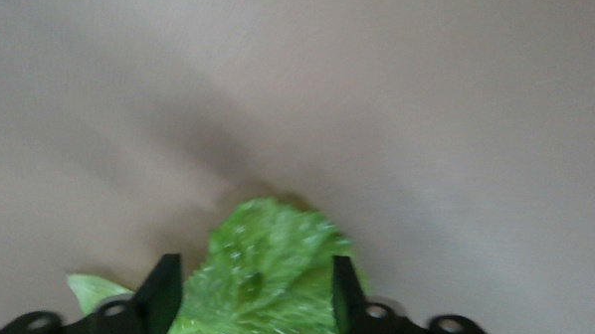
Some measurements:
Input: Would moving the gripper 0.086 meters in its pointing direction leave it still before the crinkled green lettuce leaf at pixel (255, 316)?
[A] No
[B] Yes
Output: A
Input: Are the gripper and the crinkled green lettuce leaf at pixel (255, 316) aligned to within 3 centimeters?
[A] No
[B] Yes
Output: A
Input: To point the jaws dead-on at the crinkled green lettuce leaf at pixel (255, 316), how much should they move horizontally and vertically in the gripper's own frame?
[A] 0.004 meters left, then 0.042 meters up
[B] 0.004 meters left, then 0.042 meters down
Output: B
